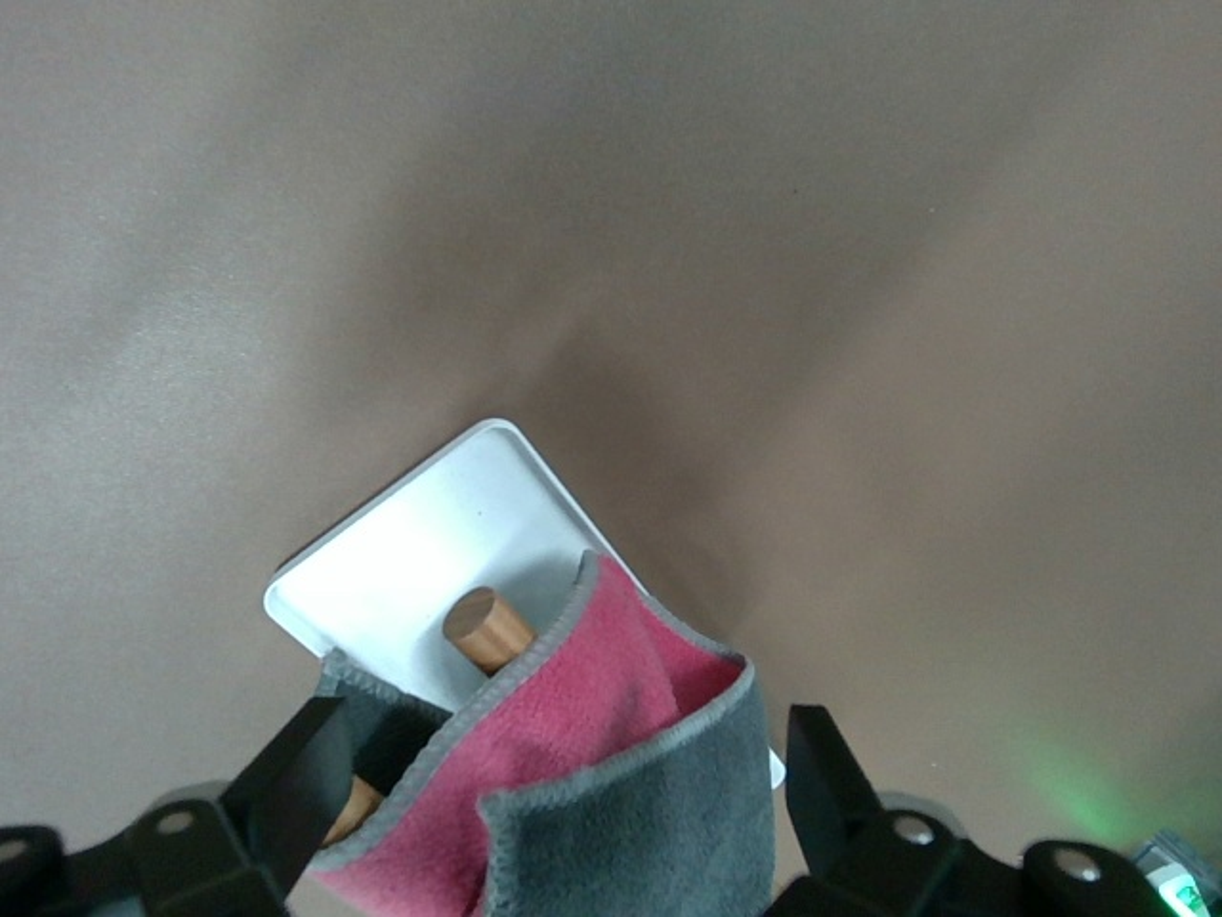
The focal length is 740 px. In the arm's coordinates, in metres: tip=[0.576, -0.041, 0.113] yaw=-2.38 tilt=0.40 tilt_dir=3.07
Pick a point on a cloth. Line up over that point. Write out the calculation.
Cloth: pixel (573, 765)
Going straight down, the gripper lands at: (569, 743)
Offset right in the picture ~ 0.000 m
Offset up in the picture ~ -0.006 m
Picture right, in the arm's axes = (cos(yaw), sin(yaw)) = (cos(-2.38), sin(-2.38)) = (-0.724, -0.690)
Picture up, in the arm's axes = (-sin(yaw), cos(yaw)) = (0.690, -0.724)
Move = offset right * picture right + offset up * picture up = 0.000 * (-0.724, -0.690) + (-0.006) * (0.690, -0.724) = (-0.004, 0.004) m
New position = tip + move = (0.576, -0.041) + (-0.004, 0.004) = (0.572, -0.037) m
Length of the move = sqrt((-0.004)**2 + 0.004**2) = 0.006 m
Lined up before the move (within 0.02 m)? 0.006 < 0.02, so yes
